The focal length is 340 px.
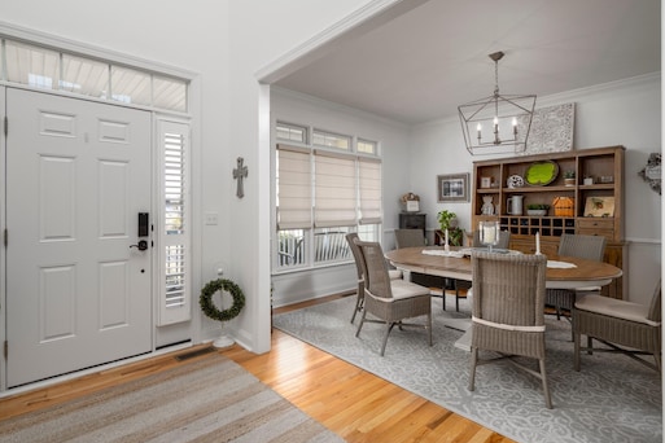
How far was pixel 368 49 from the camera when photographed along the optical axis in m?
3.47

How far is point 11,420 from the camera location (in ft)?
6.55

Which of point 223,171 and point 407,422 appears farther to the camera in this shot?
point 223,171

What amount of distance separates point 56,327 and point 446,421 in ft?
9.13

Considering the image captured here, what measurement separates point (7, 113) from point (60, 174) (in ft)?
1.63

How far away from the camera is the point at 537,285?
2227 mm

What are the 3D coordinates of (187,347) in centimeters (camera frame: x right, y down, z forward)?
(-134, 115, 308)

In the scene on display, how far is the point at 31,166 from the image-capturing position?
7.56ft

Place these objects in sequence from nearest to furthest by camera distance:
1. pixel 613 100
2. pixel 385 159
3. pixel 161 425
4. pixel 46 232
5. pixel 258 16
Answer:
1. pixel 161 425
2. pixel 46 232
3. pixel 258 16
4. pixel 613 100
5. pixel 385 159

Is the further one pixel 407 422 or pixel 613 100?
pixel 613 100

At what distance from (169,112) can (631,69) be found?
16.8 feet

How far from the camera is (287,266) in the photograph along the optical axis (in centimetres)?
479

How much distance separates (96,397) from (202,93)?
2.57 meters

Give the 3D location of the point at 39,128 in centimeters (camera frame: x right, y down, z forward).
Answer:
(-212, -67, 232)

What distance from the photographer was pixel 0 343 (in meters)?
2.23

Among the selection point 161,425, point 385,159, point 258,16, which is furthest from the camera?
point 385,159

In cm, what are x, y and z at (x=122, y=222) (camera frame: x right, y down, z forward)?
(-174, 0, 271)

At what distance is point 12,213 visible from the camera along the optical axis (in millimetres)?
2246

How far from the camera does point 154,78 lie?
2.90 metres

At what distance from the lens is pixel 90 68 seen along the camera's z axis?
2586 mm

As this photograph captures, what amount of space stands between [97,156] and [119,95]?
1.85 feet

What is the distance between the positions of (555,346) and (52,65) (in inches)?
189

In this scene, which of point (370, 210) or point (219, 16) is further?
point (370, 210)
